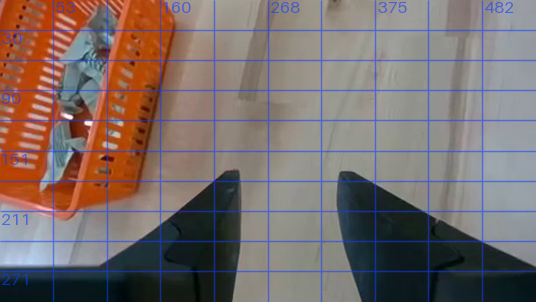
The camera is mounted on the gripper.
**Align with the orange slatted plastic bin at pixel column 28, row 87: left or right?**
left

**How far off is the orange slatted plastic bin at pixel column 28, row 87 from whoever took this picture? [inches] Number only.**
10.5

